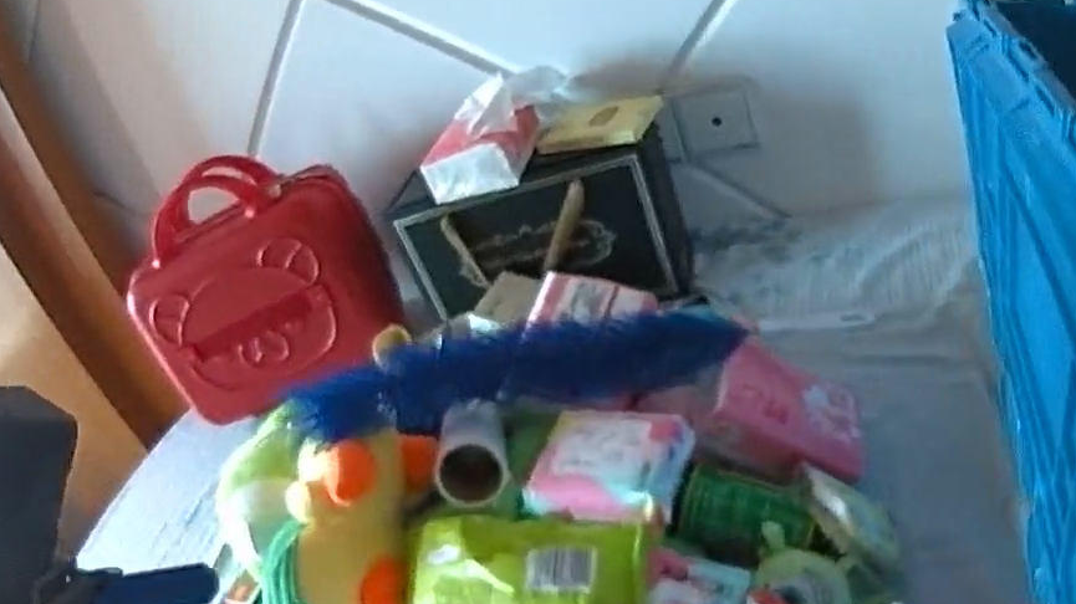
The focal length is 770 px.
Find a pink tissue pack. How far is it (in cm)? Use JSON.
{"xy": [773, 419], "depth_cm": 51.0}
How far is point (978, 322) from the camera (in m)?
0.644
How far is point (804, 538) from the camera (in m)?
0.481
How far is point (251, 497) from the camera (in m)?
0.524
